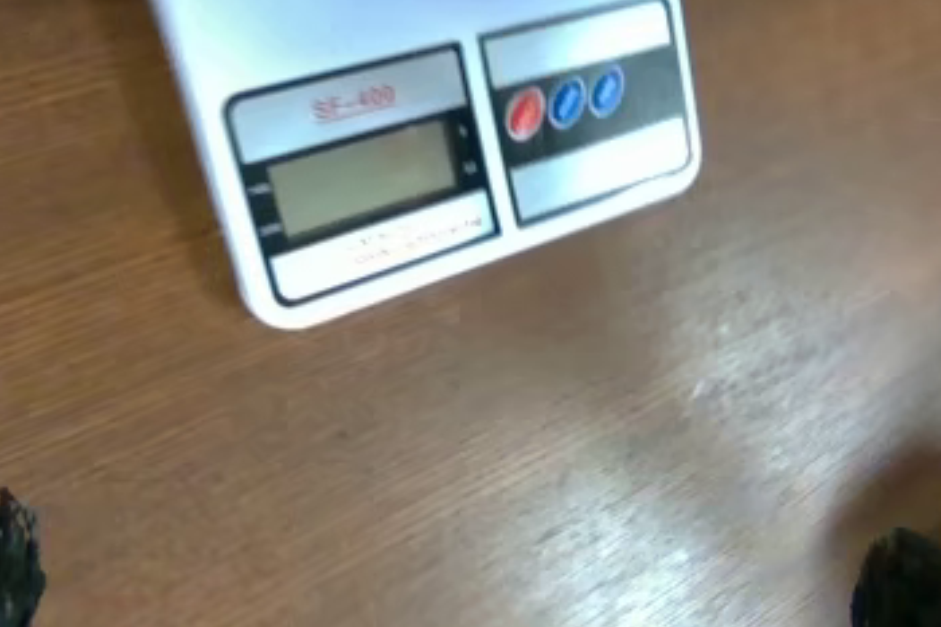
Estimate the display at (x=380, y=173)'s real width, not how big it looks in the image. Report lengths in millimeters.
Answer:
18 millimeters.
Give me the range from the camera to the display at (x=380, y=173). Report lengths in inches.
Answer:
9.3 inches.
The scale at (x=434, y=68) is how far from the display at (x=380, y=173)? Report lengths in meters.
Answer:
0.032 meters.
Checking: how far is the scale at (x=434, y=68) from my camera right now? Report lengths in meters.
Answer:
0.238 meters.
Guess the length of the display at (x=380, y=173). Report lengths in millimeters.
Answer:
50 millimeters.
